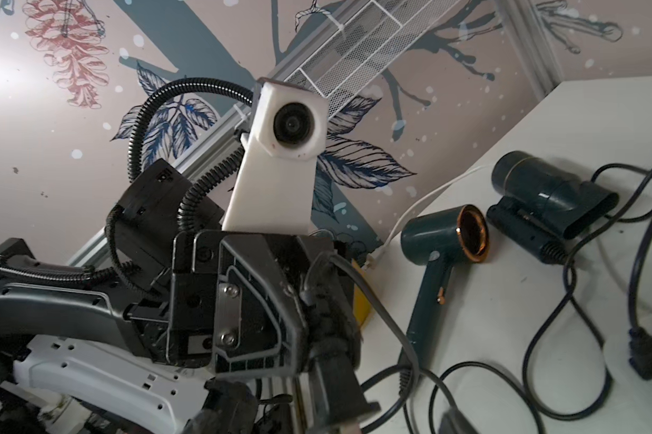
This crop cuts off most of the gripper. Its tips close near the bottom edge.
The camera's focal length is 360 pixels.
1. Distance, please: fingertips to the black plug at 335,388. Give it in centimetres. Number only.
1.3
